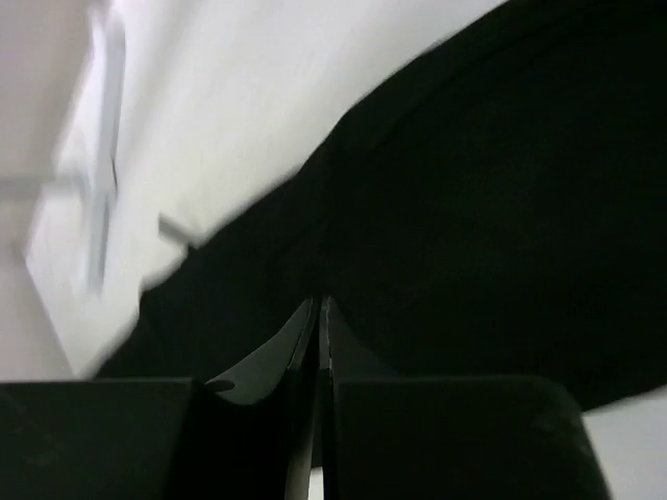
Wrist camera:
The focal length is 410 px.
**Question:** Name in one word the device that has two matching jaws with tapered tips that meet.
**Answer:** Gripper

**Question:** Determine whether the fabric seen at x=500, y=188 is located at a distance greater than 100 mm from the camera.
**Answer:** Yes.

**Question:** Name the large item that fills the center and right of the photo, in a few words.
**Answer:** a piece of black fabric

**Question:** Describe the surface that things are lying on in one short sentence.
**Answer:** They are lying on a plain, whitish surface.

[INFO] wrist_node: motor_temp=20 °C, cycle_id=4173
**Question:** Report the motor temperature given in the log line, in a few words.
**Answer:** 20 °C

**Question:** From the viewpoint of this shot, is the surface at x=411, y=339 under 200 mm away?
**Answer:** No.

